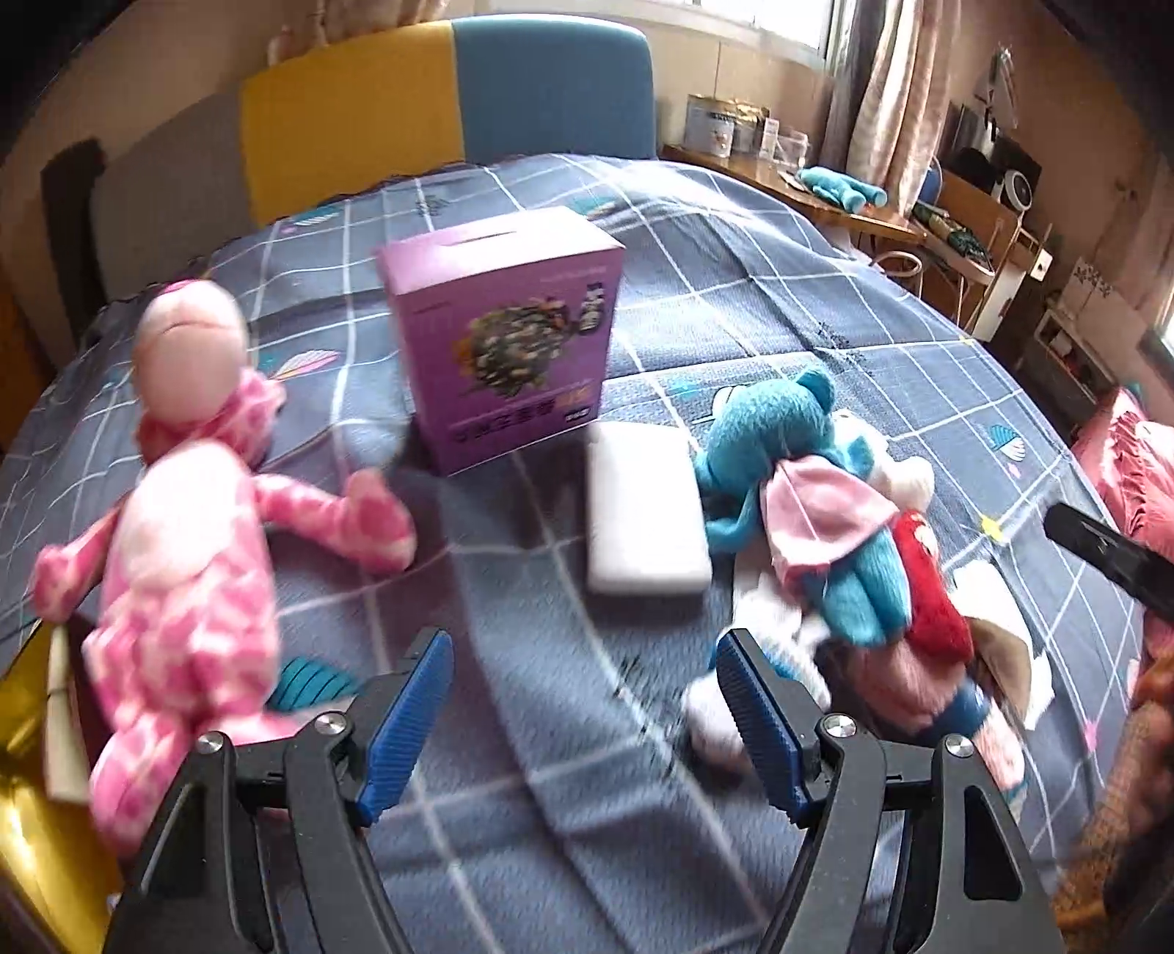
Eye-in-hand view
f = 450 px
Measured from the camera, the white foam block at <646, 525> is 0.211 m away.
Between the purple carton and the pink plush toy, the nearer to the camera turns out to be the pink plush toy.
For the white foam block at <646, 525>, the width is 0.057 m.
